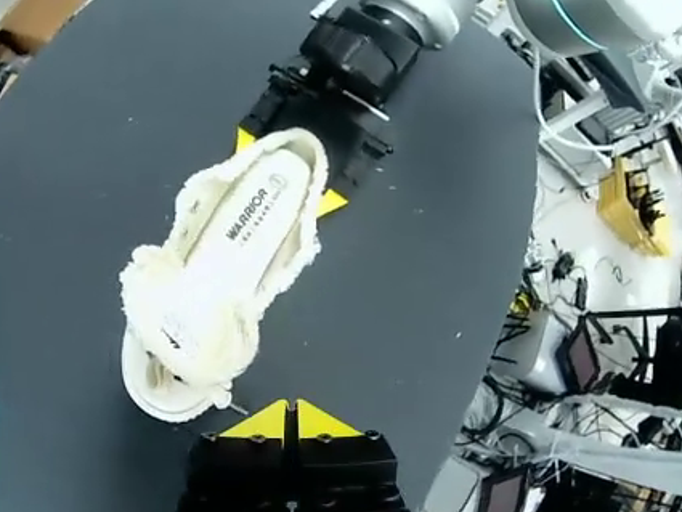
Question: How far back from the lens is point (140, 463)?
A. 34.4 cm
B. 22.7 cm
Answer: B.

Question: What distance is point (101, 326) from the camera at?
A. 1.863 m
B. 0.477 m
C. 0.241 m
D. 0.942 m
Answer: C.

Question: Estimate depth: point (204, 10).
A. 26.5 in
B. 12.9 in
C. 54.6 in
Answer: B.

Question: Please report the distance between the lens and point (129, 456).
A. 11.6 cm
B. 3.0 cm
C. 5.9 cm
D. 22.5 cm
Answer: D.

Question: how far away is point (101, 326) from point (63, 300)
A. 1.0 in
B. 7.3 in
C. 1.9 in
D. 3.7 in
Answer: C.

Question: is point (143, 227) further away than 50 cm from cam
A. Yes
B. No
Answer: B.

